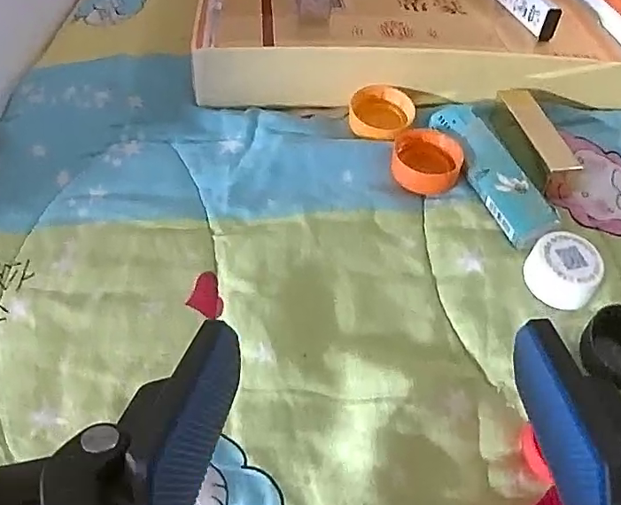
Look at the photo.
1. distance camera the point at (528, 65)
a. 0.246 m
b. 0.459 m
a
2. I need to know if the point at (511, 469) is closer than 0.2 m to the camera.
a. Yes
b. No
a
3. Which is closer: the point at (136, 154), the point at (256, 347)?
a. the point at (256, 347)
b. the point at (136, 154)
a
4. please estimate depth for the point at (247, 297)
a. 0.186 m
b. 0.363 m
a
